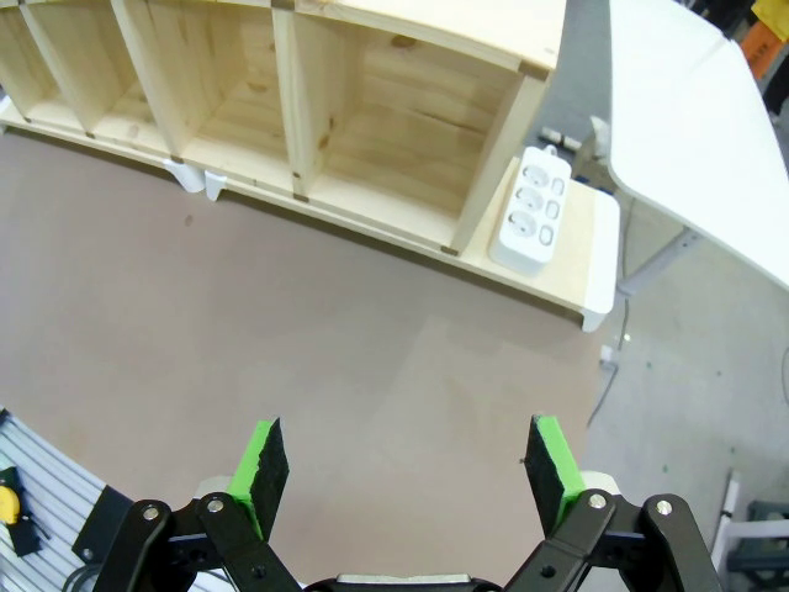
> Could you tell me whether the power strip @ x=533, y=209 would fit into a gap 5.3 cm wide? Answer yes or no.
No
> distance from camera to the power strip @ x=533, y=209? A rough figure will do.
52 cm
